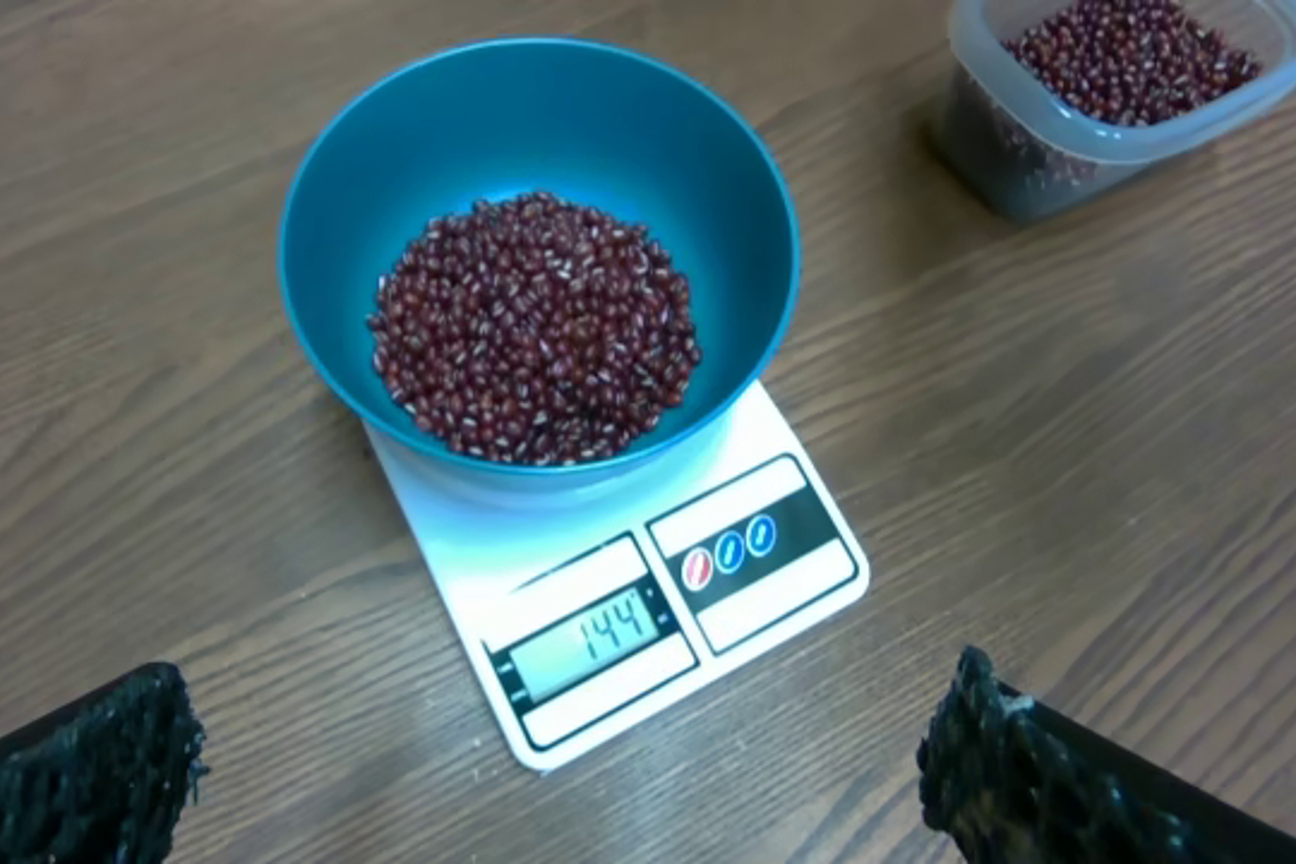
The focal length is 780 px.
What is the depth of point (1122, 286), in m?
0.37
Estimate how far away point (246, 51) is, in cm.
41.1
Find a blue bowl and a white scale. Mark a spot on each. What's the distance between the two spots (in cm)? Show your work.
Blue bowl: pixel (517, 116), depth ≈ 30.1 cm
White scale: pixel (625, 584), depth ≈ 28.9 cm
Difference in the image plane ≈ 18.3 cm
Depth difference = 30.1 - 28.9 = 1.2 cm
Distance = √(difference in the image plane² + depth difference²) = √(18.3² + 1.2²) = 18.3 cm
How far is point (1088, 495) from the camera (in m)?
0.33
